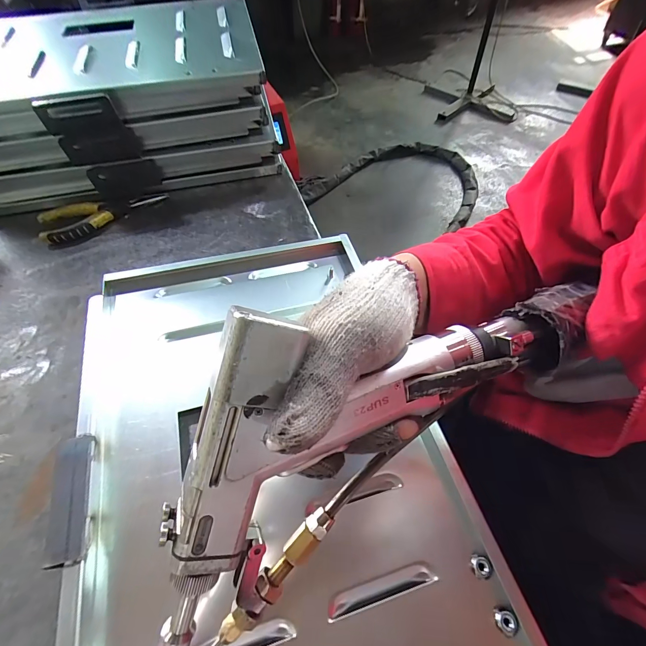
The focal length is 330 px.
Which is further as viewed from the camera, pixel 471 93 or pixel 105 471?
pixel 471 93

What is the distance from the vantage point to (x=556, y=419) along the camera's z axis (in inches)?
11.99

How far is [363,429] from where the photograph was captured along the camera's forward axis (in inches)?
7.43

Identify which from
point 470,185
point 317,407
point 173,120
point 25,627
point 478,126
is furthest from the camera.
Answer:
point 478,126

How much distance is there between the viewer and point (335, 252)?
39.2cm

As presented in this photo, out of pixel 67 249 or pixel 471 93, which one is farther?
pixel 471 93

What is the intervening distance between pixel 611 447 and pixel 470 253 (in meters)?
0.177

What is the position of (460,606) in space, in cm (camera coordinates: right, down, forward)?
(9.1, 18.8, 22.0)

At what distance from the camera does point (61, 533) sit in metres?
0.218

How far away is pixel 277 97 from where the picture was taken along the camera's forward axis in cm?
159.6

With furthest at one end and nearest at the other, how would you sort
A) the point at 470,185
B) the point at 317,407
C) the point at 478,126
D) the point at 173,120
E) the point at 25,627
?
the point at 478,126 → the point at 470,185 → the point at 173,120 → the point at 25,627 → the point at 317,407

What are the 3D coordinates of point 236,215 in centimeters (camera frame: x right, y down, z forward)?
(-11.5, -14.4, 44.5)

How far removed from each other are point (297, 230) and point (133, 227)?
0.708 feet

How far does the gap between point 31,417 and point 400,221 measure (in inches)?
64.12

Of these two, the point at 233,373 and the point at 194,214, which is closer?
the point at 233,373

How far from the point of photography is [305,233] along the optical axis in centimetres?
42.2

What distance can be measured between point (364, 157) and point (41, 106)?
6.029 feet

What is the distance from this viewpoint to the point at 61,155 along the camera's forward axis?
15.96 inches

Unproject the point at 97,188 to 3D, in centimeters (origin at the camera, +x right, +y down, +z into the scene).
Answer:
(-29.7, -17.8, 43.8)

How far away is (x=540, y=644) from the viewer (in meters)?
0.196

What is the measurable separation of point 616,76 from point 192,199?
1.489 feet

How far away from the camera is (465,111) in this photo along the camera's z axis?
7.142ft

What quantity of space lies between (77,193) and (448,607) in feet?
1.950
